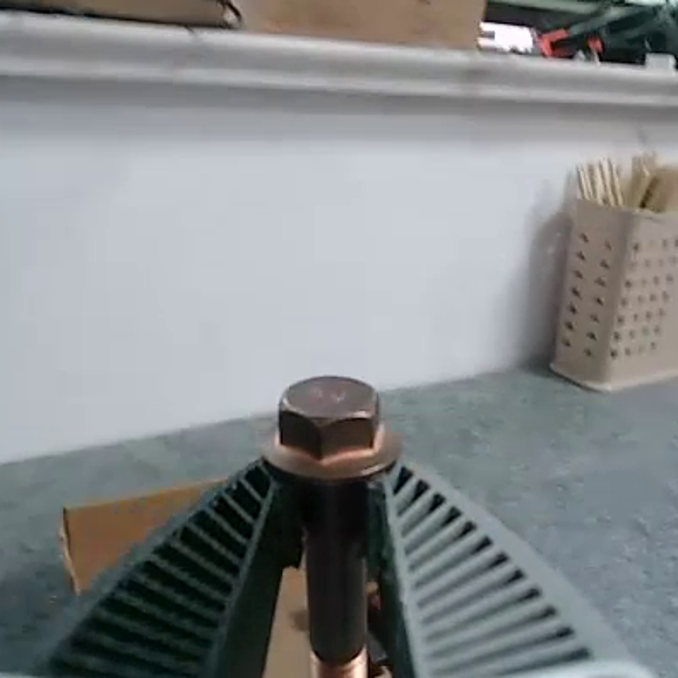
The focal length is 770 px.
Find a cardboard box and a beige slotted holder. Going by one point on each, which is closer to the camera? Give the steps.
Cardboard box: at (103, 529), depth ≈ 37.7 cm
Beige slotted holder: at (642, 271), depth ≈ 67.5 cm
Compare the depths: 37.7 < 67.5
Closer: cardboard box
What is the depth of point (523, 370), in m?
0.72
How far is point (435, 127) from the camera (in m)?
0.59
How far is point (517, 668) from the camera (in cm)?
8.0
